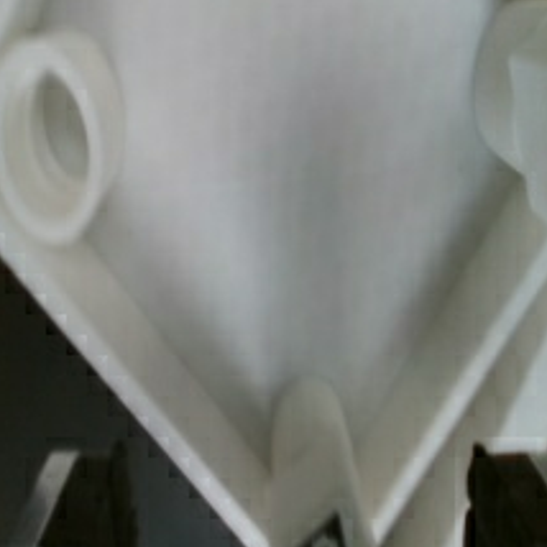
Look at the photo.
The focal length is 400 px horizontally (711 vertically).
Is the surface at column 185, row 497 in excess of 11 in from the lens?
no
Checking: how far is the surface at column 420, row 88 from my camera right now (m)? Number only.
0.149
